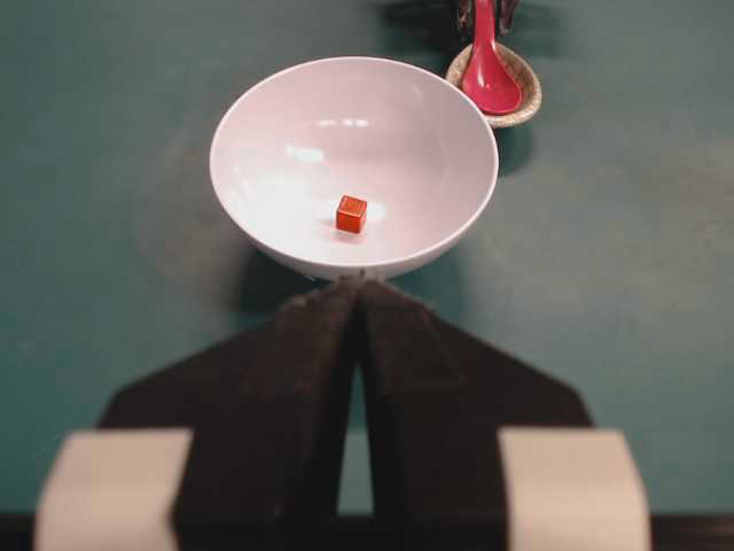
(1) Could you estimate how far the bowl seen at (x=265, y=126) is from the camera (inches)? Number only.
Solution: 16.5
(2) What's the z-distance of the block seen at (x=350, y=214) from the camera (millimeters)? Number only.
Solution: 409
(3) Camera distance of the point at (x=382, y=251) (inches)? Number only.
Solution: 16.2
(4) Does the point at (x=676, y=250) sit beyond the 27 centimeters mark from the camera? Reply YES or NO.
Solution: YES.
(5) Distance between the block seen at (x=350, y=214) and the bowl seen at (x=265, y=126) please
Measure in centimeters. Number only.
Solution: 7.1
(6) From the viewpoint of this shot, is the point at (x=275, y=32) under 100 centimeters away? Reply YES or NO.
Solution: YES.
